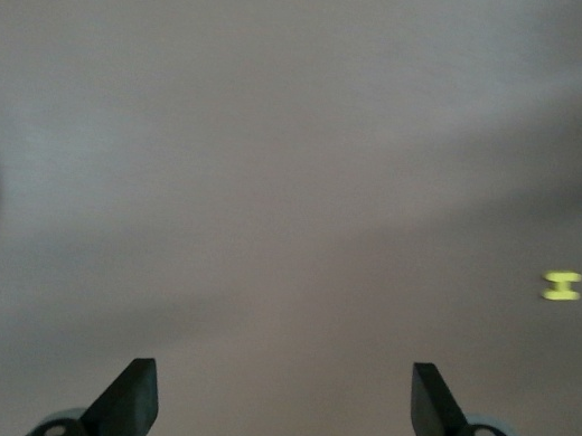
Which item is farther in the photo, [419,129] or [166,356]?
[166,356]

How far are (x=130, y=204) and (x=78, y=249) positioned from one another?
68mm

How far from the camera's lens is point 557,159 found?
431 millimetres

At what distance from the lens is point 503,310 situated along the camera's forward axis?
17.90 inches

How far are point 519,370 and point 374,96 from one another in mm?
339

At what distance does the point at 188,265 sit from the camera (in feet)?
1.433

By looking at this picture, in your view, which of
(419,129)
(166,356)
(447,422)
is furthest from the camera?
(166,356)

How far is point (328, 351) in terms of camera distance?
45.6 cm

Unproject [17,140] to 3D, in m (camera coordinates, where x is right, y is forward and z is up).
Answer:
(-0.254, 0.413, 0.072)

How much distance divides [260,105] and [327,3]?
113 mm

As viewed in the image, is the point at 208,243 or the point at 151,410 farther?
the point at 208,243

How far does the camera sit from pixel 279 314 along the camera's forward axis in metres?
0.448

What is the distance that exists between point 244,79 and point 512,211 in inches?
11.86

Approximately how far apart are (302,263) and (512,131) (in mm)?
250

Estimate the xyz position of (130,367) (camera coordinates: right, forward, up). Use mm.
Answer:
(-54, 149, -51)

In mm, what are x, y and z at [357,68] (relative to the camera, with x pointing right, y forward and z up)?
(64, 411, 143)

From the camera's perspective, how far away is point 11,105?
0.409 metres

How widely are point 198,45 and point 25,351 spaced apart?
348 mm

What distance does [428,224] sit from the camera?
43.8 centimetres

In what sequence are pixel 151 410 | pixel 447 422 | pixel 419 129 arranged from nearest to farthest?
pixel 447 422, pixel 151 410, pixel 419 129

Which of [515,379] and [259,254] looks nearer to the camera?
[259,254]

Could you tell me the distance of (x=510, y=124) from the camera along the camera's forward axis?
0.424 meters

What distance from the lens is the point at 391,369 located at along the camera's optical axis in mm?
461
